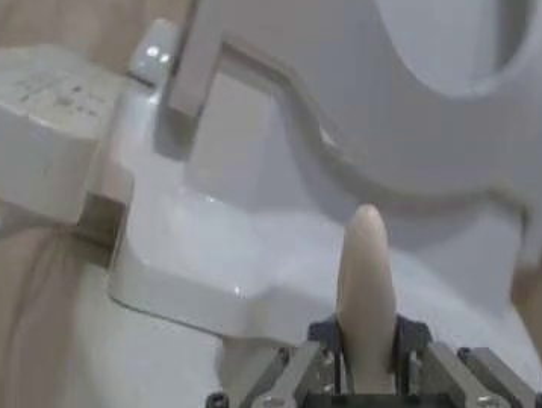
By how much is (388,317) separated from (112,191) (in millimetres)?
243

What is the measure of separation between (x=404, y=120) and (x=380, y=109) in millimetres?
24

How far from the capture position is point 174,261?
323 mm

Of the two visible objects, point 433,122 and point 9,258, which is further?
point 9,258

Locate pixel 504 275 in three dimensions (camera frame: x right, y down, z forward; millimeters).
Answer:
(226, 53, 450)

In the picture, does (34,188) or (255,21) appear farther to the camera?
(255,21)

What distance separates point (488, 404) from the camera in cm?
11.5

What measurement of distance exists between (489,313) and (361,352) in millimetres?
326

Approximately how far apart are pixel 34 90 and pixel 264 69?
174 millimetres

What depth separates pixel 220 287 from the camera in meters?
0.319

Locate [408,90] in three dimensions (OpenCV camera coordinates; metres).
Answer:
(0.111, -0.069, 0.388)

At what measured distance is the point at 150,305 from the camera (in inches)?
12.39

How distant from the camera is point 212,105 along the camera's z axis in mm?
371

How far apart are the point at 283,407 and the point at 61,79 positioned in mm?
237

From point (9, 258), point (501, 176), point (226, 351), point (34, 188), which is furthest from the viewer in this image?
point (9, 258)

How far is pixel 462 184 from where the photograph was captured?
42.1 cm

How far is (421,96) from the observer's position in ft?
1.288

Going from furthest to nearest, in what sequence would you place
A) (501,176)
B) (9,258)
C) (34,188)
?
(9,258)
(501,176)
(34,188)

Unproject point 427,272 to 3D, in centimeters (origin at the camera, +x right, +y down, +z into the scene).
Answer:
(14.2, 4.7, 43.1)

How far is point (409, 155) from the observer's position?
1.317 feet

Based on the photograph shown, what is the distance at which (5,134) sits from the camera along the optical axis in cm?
18.2

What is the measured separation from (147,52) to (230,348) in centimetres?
28.2
